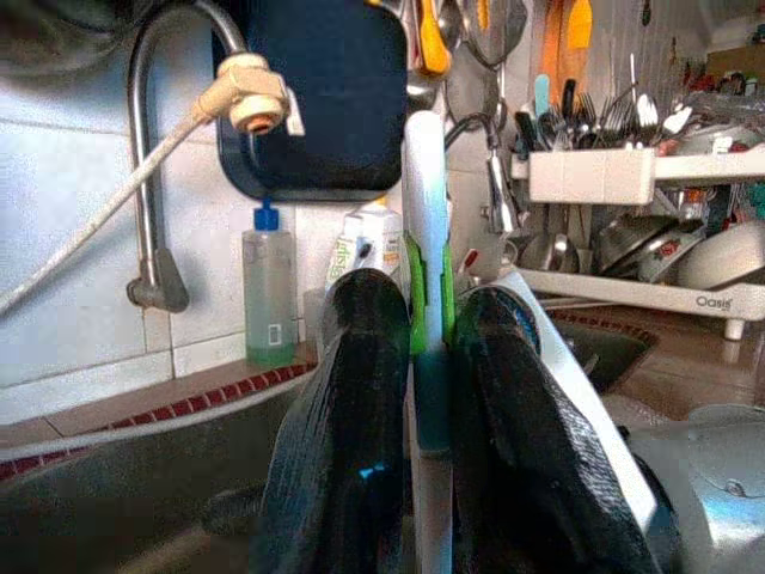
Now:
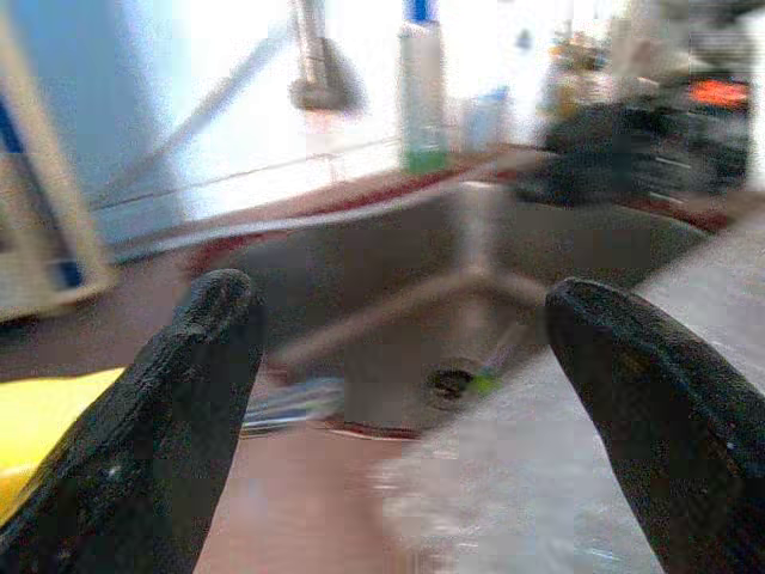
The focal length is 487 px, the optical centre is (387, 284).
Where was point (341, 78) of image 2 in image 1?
[183, 279]
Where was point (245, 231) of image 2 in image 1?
[36, 452]
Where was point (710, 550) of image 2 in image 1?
on the gripper
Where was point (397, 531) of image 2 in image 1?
out of view
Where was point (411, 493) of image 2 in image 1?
out of view
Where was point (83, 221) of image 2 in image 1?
out of view
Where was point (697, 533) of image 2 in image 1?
on the gripper
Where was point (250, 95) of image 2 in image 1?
[76, 294]
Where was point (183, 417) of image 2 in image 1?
on the gripper
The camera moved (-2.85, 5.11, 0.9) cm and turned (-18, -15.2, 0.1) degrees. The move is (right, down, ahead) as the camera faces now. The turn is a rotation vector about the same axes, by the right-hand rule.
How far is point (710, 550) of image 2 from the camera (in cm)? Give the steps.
In image 1: it moves with the camera, so can't triangulate
Depth ≈ 6.2 cm
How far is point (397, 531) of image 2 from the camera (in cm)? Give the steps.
In image 1: out of view, so can't triangulate
Depth ≈ 15.6 cm
